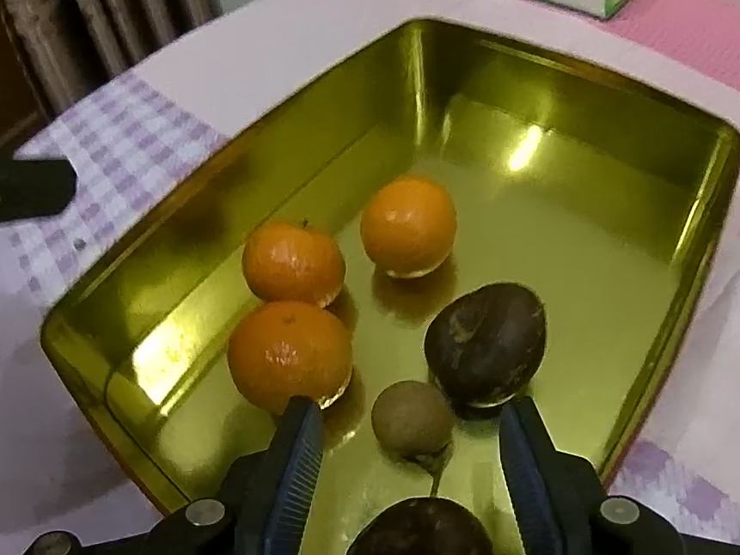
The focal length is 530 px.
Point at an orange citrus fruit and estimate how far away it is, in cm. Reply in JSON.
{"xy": [410, 217], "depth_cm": 18.8}
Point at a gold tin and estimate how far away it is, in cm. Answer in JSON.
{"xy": [591, 186], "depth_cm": 23.2}
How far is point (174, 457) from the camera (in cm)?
17.0
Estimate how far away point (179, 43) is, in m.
0.366
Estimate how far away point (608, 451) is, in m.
0.158
